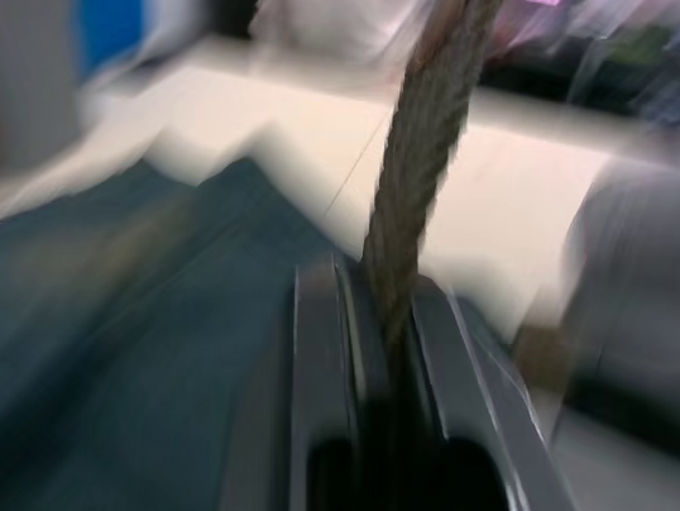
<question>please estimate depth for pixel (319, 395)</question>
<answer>5.8 cm</answer>
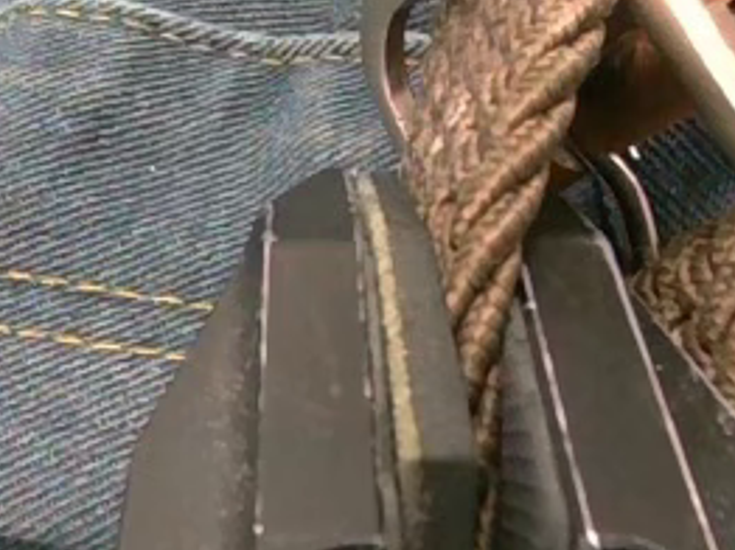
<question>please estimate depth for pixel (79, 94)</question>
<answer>11.7 cm</answer>
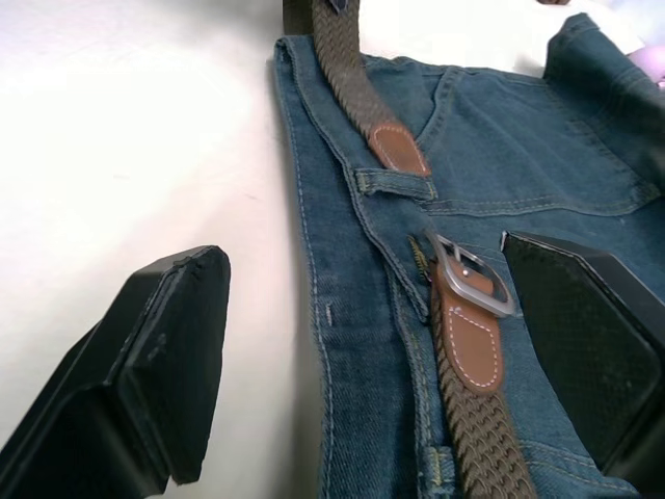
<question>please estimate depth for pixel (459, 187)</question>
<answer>23.9 cm</answer>
